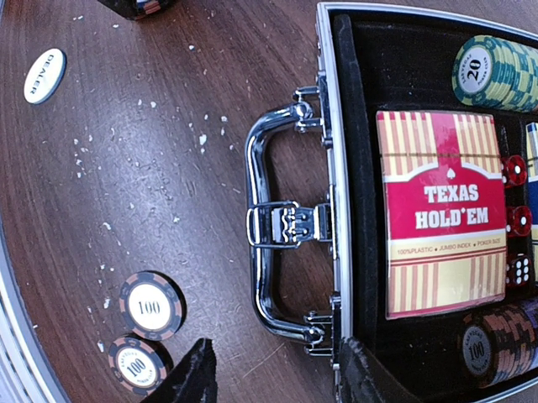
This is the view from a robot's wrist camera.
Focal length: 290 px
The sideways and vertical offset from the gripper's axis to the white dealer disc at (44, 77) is 17.9 cm to the left and 11.1 cm up.
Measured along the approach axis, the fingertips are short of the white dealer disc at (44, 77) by 11.9 cm.
